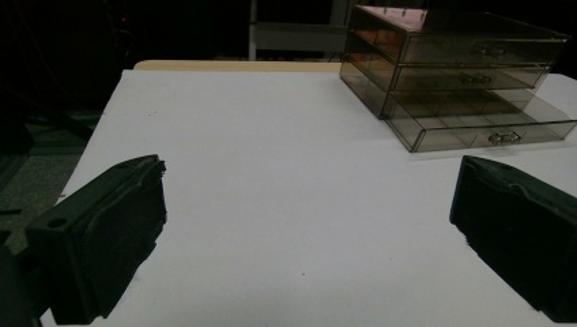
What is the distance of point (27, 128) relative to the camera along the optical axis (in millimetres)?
1393

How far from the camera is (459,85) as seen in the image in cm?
35.8

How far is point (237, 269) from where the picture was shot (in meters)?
0.19

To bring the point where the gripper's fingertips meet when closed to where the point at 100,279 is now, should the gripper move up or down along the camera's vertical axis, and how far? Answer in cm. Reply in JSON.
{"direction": "down", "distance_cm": 1.8}

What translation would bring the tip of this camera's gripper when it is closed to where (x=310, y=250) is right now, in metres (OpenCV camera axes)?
(0.006, 0.055, 0.095)

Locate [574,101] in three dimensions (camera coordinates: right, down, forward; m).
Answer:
(0.467, -0.100, 0.476)

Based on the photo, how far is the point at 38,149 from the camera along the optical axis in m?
1.29

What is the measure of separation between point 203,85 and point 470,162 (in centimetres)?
36.4

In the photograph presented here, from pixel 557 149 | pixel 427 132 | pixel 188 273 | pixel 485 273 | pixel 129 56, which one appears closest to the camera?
pixel 188 273

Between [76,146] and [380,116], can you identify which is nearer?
[380,116]

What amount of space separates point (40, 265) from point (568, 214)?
0.11m

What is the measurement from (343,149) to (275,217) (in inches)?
4.72

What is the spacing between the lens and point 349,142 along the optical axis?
12.56 inches

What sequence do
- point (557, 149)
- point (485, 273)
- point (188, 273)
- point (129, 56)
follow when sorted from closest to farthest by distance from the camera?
point (188, 273), point (485, 273), point (557, 149), point (129, 56)

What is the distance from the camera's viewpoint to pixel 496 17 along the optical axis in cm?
42.6

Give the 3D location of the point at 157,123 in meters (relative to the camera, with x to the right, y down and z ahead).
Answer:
(-0.139, -0.042, 0.313)

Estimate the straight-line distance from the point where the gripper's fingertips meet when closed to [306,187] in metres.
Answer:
0.15

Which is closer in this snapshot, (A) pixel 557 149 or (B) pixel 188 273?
(B) pixel 188 273

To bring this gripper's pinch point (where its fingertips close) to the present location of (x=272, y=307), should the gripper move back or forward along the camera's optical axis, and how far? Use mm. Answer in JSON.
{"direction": "forward", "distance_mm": 61}

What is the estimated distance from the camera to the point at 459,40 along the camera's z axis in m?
0.32

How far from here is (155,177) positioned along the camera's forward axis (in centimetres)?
8.4

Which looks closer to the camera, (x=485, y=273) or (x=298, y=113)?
(x=485, y=273)

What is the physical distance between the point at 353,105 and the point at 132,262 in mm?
356

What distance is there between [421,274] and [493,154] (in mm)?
207

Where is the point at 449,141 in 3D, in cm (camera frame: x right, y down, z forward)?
(17.5, -2.4, 31.6)

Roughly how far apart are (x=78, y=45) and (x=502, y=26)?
166.5 cm

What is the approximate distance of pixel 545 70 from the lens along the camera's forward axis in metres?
0.38
